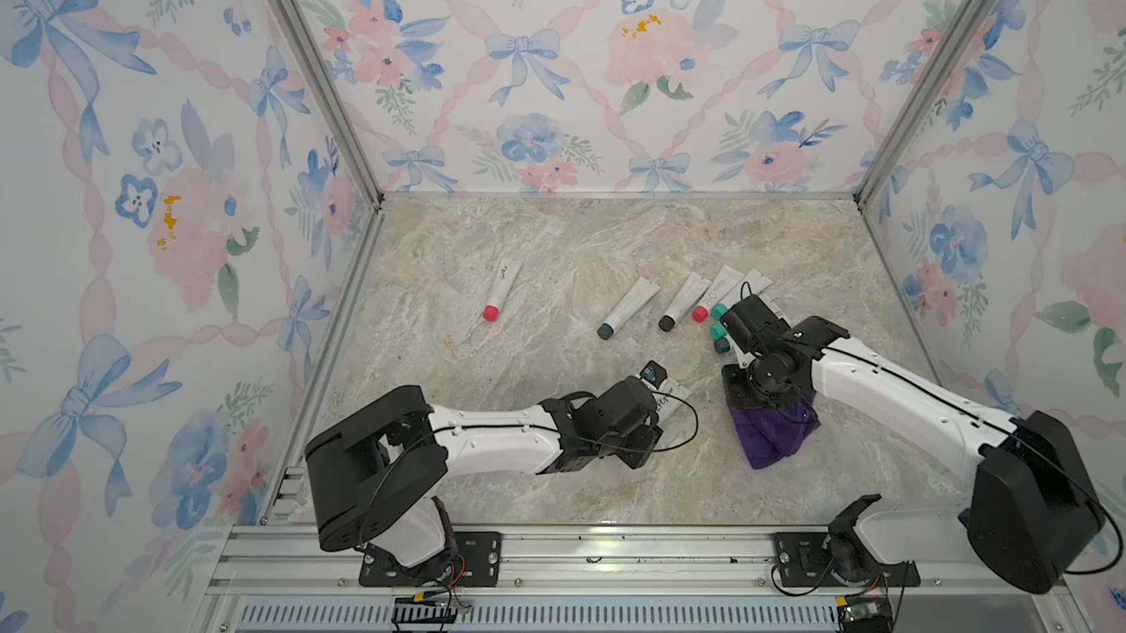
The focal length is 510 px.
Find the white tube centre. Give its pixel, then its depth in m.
(644, 289), 1.062 m
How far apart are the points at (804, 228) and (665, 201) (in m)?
0.32
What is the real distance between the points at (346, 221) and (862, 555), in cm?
112.5
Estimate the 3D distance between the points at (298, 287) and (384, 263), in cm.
18.6
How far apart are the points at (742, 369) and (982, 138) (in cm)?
61.5
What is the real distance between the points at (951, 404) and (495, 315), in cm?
75.0
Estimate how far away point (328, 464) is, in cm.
47.1
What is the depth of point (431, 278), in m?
1.08
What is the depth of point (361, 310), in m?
1.04
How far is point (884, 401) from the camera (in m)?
0.52
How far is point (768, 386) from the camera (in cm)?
69.3
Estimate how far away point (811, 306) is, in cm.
104.4
